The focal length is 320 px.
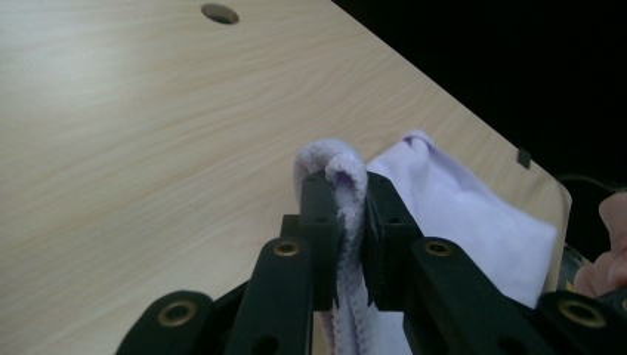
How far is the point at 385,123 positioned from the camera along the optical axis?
16.19 inches

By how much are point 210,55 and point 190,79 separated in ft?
0.174

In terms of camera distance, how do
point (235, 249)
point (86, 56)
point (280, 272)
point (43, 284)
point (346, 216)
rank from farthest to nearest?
point (86, 56) → point (235, 249) → point (43, 284) → point (346, 216) → point (280, 272)

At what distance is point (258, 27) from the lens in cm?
43.9

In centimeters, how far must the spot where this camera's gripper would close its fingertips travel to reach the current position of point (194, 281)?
15.0

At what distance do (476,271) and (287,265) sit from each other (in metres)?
0.038

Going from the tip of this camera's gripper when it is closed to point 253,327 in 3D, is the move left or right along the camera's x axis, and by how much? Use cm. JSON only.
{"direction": "left", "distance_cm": 1.9}

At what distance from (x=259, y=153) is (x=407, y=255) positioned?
243 millimetres

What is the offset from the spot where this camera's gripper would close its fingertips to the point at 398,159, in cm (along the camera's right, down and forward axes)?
(7.6, -2.6, 21.1)

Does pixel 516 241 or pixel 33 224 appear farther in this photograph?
pixel 516 241

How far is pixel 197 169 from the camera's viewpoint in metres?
0.269

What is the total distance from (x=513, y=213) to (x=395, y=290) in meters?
0.337

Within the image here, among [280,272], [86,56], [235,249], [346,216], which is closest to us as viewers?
[280,272]

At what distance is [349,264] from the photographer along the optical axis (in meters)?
0.095

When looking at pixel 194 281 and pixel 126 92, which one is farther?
pixel 126 92

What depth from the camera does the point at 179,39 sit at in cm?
36.2

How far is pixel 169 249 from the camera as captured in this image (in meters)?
0.223

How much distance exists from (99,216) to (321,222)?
20.3 centimetres

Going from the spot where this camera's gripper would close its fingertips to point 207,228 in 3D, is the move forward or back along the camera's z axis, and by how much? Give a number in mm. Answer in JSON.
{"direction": "forward", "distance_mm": 128}

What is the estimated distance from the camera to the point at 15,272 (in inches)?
7.24

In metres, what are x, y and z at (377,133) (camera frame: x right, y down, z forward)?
(0.078, -0.054, 0.392)

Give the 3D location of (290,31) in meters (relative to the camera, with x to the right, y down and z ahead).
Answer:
(-0.034, -0.212, 0.464)

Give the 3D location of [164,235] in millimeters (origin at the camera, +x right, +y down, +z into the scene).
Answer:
(-106, 41, 227)

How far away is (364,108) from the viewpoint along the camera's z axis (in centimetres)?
41.4

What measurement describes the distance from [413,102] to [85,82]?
0.396 metres

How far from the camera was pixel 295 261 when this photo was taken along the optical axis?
0.219 feet

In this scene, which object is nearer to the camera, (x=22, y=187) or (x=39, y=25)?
(x=22, y=187)
